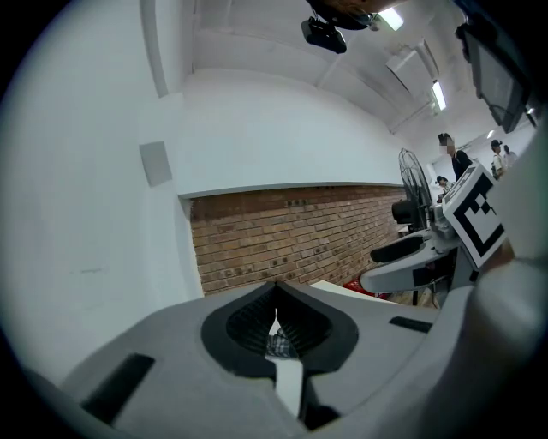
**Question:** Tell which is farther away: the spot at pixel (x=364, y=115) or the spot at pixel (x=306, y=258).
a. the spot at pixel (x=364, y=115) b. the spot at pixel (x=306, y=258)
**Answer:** a

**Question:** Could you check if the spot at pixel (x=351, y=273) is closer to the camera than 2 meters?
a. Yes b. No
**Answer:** a

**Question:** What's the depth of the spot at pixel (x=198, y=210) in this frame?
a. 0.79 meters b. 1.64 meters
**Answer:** a

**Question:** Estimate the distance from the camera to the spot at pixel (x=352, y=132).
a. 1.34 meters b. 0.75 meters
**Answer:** a

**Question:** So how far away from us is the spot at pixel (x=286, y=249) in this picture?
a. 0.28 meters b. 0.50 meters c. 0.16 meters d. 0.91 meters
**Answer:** d

